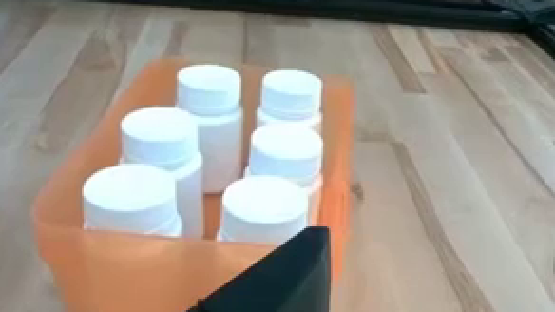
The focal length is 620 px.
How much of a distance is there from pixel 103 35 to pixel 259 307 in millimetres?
586

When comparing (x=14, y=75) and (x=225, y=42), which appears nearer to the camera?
(x=14, y=75)

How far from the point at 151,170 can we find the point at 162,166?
0.093 ft

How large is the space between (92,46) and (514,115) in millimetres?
385

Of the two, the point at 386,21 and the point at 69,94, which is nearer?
the point at 69,94

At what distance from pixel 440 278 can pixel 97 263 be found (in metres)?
0.18

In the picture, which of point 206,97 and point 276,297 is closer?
point 276,297

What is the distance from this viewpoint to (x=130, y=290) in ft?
0.85

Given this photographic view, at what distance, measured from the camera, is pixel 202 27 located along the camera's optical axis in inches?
26.05

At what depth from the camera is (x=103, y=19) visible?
2.169ft

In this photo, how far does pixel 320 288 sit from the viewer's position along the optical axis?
0.09 m

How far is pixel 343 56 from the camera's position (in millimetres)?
621

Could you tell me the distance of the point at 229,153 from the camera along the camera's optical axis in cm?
36.5

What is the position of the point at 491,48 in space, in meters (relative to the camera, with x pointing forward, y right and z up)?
(0.681, 0.247, 0.125)

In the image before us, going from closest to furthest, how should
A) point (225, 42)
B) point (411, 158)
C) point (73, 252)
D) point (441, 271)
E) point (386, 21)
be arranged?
point (73, 252) → point (441, 271) → point (411, 158) → point (225, 42) → point (386, 21)

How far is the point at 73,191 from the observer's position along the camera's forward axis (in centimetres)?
28.9

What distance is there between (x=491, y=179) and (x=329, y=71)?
211 mm

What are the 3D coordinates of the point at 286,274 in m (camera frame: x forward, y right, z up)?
(0.085, 0.002, -0.016)

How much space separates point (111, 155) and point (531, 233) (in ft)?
0.82

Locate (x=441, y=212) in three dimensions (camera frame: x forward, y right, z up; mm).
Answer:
(389, 107, -37)

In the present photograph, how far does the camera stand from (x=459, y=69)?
2.014 feet

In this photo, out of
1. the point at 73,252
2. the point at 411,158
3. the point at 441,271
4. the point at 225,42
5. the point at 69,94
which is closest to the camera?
the point at 73,252

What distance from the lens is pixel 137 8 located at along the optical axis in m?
0.70
